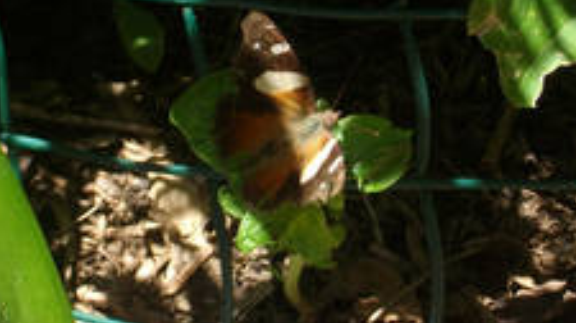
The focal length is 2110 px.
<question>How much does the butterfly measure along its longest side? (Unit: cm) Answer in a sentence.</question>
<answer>The estimated length of the butterfly is 5.2cm.</answer>
